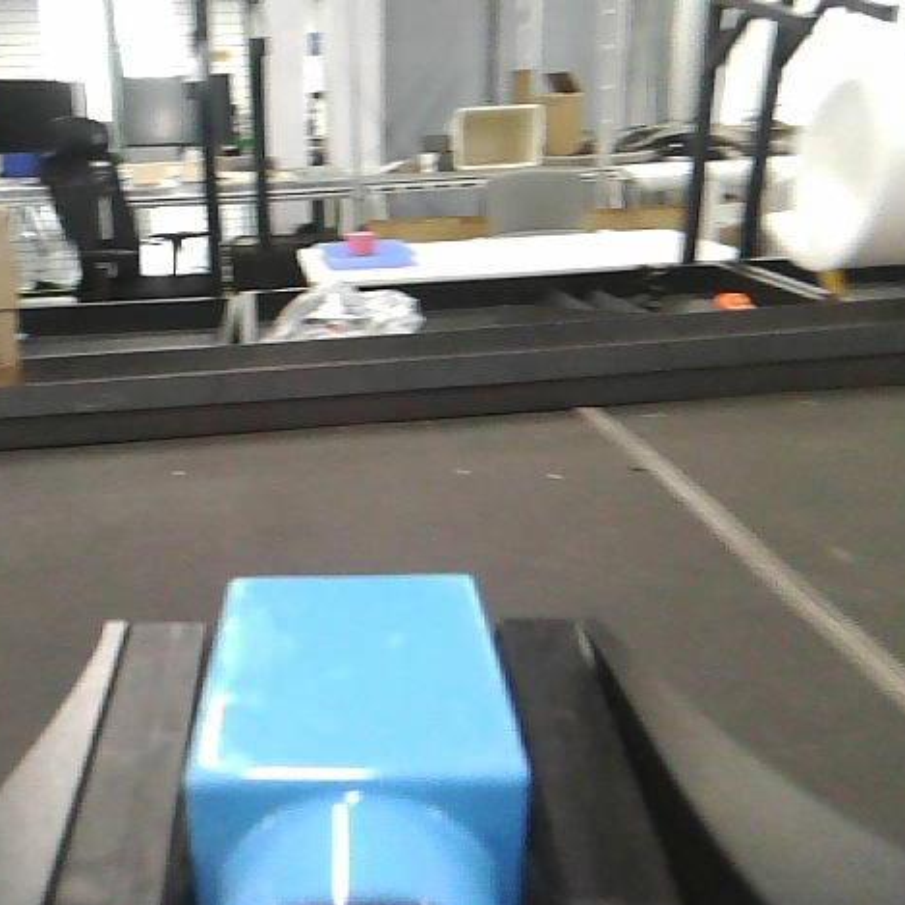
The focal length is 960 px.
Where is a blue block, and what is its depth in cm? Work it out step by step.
Pixel: (359, 770)
Edge pixels: (191, 750), (523, 750)
Span in the image = 523 − 191 = 332 px
Physical span ≈ 2.9 cm
Depth = focal length × physical span ÷ span in the image = 960 × 2.9 ÷ 332 = 8.4 cm
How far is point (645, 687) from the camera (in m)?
0.102
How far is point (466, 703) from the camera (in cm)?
9.1
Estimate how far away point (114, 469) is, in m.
1.024
